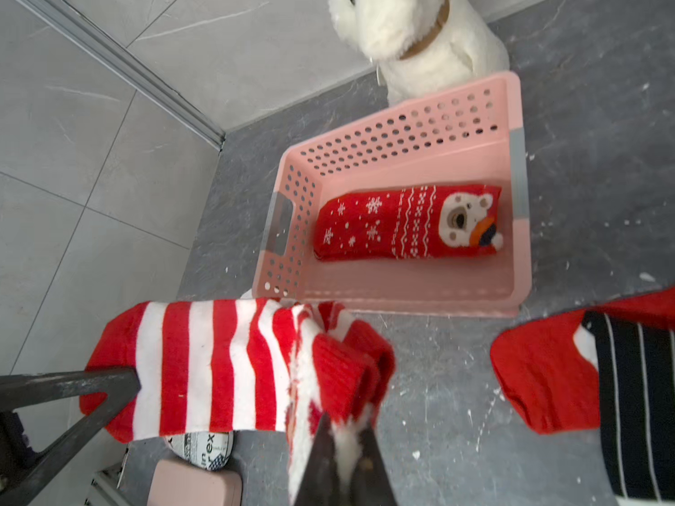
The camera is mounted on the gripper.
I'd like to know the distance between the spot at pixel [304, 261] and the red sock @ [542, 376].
Approximately 299mm
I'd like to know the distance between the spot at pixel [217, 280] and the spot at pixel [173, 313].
Approximately 389mm
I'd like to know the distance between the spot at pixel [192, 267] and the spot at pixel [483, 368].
Approximately 566mm
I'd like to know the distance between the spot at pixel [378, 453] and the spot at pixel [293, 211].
Approximately 374mm
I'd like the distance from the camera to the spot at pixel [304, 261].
Approximately 432mm
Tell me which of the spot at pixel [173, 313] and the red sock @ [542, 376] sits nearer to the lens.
The spot at pixel [173, 313]
